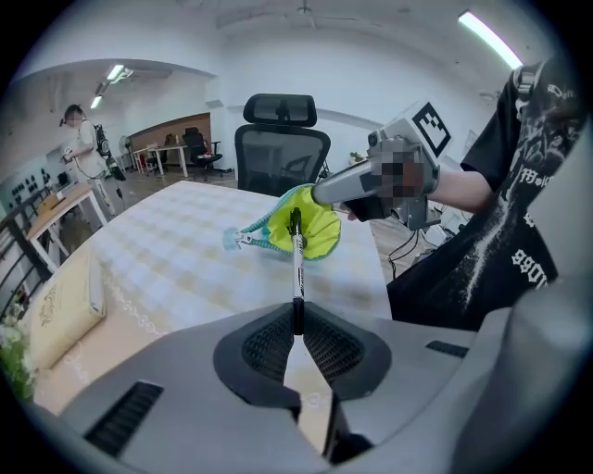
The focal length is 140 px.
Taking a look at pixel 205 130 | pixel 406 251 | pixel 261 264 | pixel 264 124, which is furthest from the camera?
pixel 205 130

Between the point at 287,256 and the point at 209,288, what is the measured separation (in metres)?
0.147

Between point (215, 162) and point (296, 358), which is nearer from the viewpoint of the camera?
point (296, 358)

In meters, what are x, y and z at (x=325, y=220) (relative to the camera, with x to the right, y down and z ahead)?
(0.037, -0.018, 0.171)

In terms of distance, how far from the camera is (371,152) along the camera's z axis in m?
0.160

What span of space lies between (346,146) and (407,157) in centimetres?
270.3

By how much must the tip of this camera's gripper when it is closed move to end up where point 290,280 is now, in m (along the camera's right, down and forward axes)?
(-0.017, 0.022, 0.119)

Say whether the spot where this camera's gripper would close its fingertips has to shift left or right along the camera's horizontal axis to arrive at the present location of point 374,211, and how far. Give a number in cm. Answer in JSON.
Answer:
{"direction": "right", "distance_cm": 9.5}

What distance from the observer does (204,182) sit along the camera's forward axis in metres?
2.373

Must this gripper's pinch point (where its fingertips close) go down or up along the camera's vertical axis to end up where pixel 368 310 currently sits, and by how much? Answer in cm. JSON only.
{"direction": "down", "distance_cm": 7.1}

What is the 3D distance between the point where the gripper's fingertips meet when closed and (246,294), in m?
0.127

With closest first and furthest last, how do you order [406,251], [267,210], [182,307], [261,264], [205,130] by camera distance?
[182,307] < [261,264] < [267,210] < [406,251] < [205,130]

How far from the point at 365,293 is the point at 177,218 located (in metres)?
0.479

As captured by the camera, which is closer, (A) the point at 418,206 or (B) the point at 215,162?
(A) the point at 418,206

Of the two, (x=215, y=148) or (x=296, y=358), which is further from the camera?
(x=215, y=148)

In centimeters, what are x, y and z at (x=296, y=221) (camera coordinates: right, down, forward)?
(0.1, -1.4, 14.5)

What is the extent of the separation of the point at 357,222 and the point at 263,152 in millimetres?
608

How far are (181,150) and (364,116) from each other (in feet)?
11.990

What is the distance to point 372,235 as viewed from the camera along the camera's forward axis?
0.368 m

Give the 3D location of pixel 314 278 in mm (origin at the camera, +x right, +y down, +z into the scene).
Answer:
(33, 76, 239)

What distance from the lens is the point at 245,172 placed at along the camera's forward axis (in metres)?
0.735

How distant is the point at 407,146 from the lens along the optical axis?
0.108 m

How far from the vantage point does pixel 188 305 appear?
16.4 centimetres

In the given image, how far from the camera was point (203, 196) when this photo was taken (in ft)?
1.362

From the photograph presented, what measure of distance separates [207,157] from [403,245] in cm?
374.3

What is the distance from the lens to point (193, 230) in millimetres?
285

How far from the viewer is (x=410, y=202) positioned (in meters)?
0.133
